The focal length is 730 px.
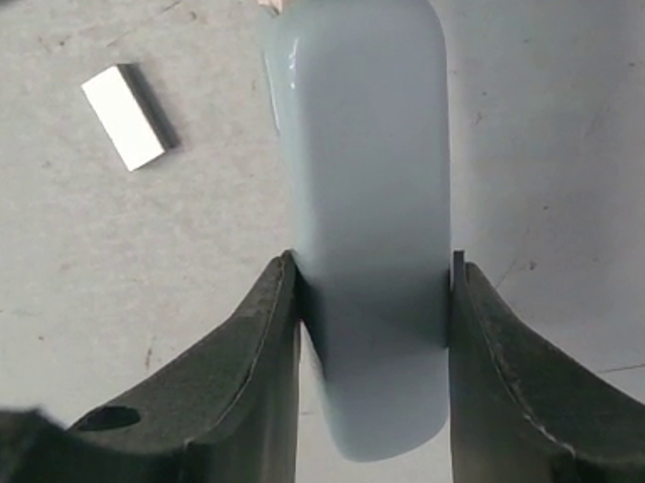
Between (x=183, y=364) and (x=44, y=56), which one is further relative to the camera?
(x=44, y=56)

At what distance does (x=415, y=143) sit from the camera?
0.114 metres

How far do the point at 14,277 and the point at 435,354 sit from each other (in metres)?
0.139

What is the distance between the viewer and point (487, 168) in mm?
187

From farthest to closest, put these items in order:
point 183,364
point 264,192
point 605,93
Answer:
1. point 264,192
2. point 605,93
3. point 183,364

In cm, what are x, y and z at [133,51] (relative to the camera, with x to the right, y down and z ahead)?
(-5.0, -5.1, 19.6)

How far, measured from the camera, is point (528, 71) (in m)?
0.179

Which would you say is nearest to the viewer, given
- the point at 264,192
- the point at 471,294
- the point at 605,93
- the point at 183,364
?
the point at 183,364

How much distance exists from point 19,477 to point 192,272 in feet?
0.577

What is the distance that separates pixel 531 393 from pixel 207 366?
38mm

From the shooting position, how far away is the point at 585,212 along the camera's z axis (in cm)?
18.5

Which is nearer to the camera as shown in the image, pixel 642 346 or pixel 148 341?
pixel 642 346

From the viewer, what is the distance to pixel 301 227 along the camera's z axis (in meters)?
0.123

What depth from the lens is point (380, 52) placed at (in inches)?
4.18

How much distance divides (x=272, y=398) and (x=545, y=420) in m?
0.029

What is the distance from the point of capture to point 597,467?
43 millimetres

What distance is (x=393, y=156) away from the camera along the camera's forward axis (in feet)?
0.376

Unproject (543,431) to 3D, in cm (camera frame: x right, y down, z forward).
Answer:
(2.0, 1.7, 6.5)

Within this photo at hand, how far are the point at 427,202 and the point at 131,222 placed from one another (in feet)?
0.372

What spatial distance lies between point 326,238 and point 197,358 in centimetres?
3.5

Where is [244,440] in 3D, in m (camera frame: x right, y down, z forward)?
(-0.006, 0.017, 0.063)

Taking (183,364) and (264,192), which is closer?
(183,364)

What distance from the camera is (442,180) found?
0.119 m
